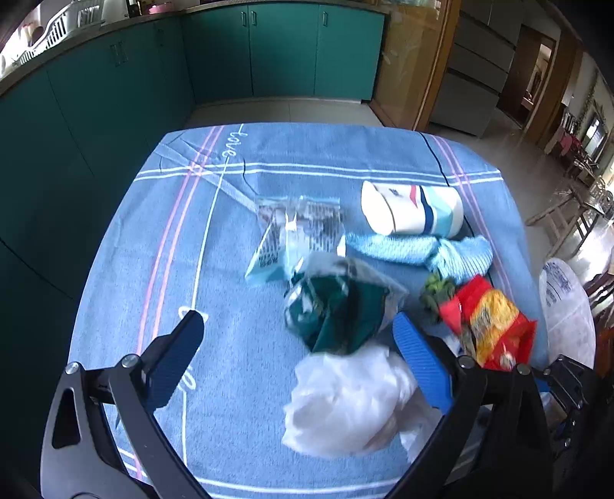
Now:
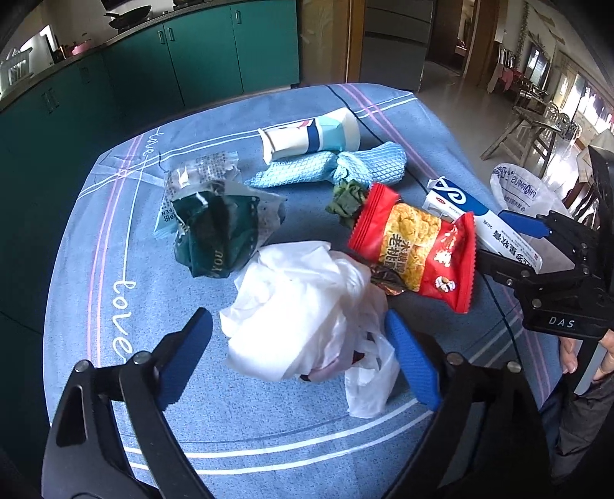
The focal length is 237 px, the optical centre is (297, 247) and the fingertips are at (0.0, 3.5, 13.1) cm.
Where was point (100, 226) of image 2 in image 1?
[164, 228]
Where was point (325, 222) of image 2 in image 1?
[413, 306]
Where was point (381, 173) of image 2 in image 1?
[470, 271]
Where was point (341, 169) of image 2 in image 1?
[440, 257]
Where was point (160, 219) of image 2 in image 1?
[255, 263]
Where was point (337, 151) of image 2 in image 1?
[440, 237]
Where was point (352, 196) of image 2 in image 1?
[447, 295]
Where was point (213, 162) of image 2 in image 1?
[325, 213]
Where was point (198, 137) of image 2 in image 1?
[291, 157]
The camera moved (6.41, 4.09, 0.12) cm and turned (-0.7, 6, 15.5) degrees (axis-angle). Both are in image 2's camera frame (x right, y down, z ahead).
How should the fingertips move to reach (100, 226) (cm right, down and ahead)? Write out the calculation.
Same point in image 1: (164, 228)
Lens distortion: too large to triangulate
Depth ≈ 19.5 cm
Right of the camera ≈ -21.9 cm
Down from the camera ≈ -2.3 cm
From the fingertips = (right, down, depth) − fingertips = (-21.9, -2.3, 19.5) − (0.0, 3.5, 13.1) = (-21.9, -5.8, 6.4) cm
Between the fingers? no
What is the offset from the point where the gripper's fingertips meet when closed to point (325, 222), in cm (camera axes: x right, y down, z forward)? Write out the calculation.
Same point in image 1: (413, 306)
Lens distortion: too large to triangulate
Depth ≈ 18.4 cm
Right of the camera = (x − centre x) × depth ÷ focal length = (325 − 297) × 18.4 ÷ 237 = 2.2 cm
Down from the camera = (y − centre y) × depth ÷ focal length = (222 − 247) × 18.4 ÷ 237 = -1.9 cm
From the fingertips = (right, down, depth) − fingertips = (2.2, -1.9, 18.4) − (0.0, 3.5, 13.1) = (2.2, -5.4, 5.3) cm
Between the fingers? no
